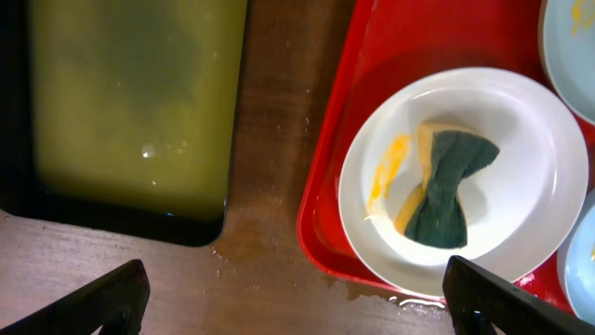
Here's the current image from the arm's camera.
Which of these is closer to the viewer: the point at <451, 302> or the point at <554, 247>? The point at <451, 302>
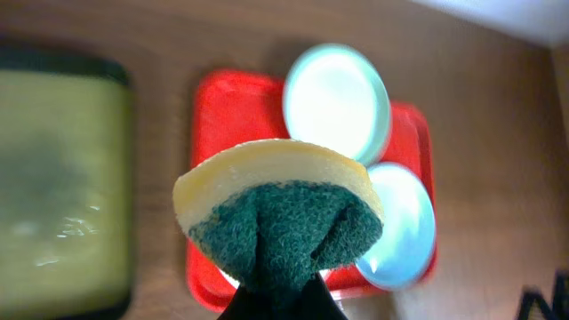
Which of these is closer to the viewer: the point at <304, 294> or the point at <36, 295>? The point at <304, 294>
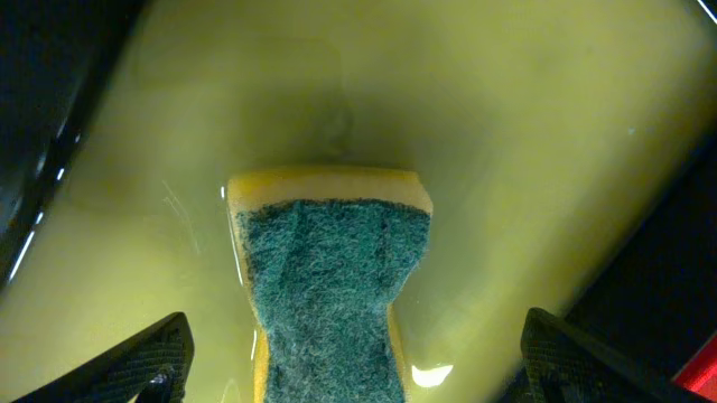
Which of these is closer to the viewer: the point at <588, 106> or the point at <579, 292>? The point at <588, 106>
